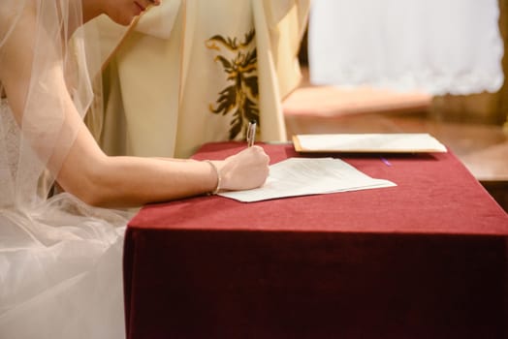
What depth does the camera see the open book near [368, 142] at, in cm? approximately 186.5 cm
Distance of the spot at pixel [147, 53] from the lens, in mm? approximately 1957 mm
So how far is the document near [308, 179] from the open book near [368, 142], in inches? approximately 11.6 in
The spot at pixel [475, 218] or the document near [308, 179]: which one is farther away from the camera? the document near [308, 179]
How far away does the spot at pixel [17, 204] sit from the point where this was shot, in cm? approximately 163.0 cm
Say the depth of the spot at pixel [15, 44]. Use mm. approximately 1497 mm
